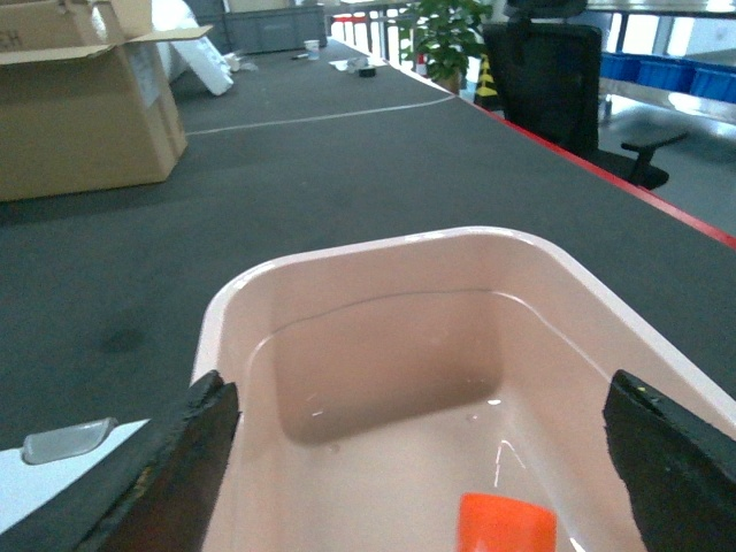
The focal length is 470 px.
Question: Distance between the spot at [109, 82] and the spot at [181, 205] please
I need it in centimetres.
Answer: 24.0

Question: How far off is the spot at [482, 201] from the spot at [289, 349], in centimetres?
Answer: 49.7

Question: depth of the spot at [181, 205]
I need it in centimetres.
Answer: 81.4

